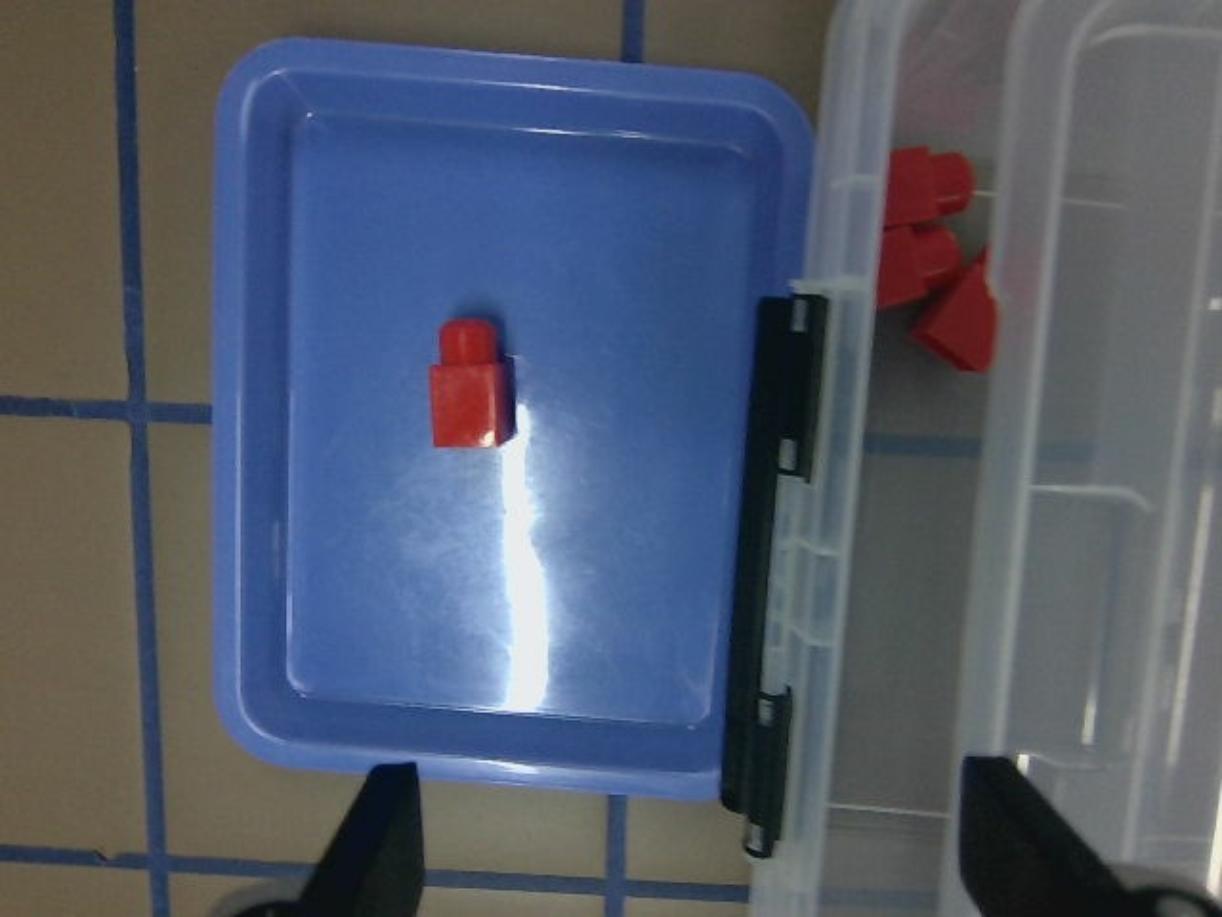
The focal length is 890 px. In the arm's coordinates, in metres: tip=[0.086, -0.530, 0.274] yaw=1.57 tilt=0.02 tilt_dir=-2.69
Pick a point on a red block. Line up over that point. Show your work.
Red block: pixel (468, 383)
Going straight down, the gripper lands at: (651, 527)
Offset right in the image ≈ -0.082 m
Offset up in the image ≈ 0.073 m
Image right, in the arm's axes = (cos(yaw), sin(yaw)) = (cos(1.57), sin(1.57)) = (0.001, 1.000)
Image up, in the arm's axes = (-sin(yaw), cos(yaw)) = (-1.000, 0.001)
Move = offset right × image right + offset up × image up = -0.082 × (0.001, 1.000) + 0.073 × (-1.000, 0.001) = (-0.073, -0.082) m
Goal = tip + move = (0.086, -0.530) + (-0.073, -0.082) = (0.013, -0.612) m
Distance to move = √((-0.073)² + (-0.082)²) = 0.110 m
Already lined up (within 0.02 m)? 0.110 ≥ 0.02, so no
